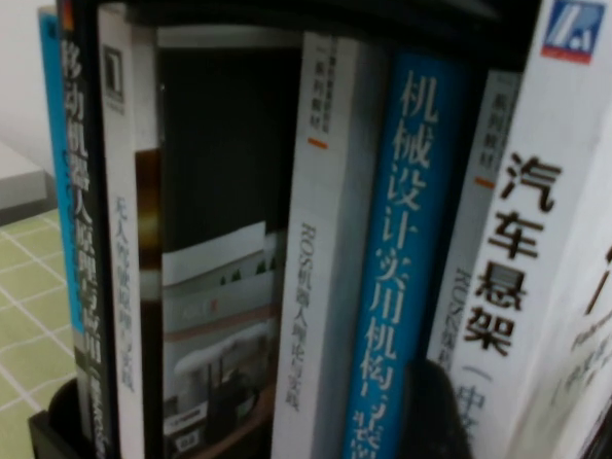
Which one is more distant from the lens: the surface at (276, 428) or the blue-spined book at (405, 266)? The surface at (276, 428).
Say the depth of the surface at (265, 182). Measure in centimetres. Approx. 16.8 centimetres.
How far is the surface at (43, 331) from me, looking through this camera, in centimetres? Approx. 42.7 centimetres.
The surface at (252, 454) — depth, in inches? Approx. 8.7 inches.
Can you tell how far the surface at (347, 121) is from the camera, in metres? Approx. 0.142 metres.
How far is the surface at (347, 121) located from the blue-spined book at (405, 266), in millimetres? Approx. 40 millimetres.
